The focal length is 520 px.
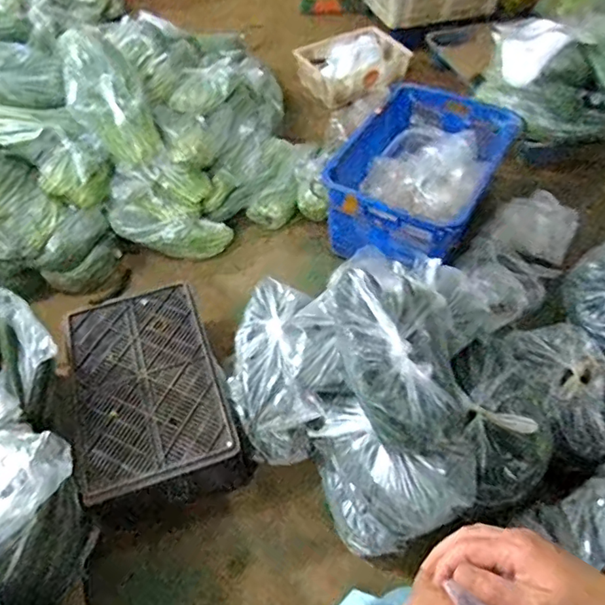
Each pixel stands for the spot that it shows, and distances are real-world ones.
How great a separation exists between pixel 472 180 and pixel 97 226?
4.130ft

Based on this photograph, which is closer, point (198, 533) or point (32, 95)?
point (198, 533)

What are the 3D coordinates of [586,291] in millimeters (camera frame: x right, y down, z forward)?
(749, -29, 1429)

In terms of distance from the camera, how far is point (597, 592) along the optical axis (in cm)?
36.8

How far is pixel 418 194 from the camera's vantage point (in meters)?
1.725

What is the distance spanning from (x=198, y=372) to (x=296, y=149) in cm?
102.9

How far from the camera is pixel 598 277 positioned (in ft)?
4.649

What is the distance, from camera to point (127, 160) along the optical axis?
69.21 inches

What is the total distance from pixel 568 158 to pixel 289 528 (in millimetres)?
1727

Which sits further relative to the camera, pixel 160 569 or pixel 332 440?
pixel 160 569

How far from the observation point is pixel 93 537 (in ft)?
4.123

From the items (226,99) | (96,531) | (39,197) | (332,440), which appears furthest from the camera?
(226,99)

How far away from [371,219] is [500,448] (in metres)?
0.789

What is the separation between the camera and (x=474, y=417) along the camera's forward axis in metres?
1.148

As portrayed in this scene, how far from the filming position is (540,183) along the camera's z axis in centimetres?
217.5

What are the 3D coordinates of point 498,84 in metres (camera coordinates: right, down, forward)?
(0.743, -0.831, 2.036)

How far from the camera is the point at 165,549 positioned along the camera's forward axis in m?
1.306

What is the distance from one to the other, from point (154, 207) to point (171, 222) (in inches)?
3.10

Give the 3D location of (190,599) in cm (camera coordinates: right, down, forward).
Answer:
(-27.2, 72.1, 126.4)

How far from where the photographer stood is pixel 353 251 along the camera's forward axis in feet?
5.908

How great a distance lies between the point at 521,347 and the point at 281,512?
2.606 ft

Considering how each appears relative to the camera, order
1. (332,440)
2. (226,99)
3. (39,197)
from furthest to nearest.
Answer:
1. (226,99)
2. (39,197)
3. (332,440)

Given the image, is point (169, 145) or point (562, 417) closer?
point (562, 417)
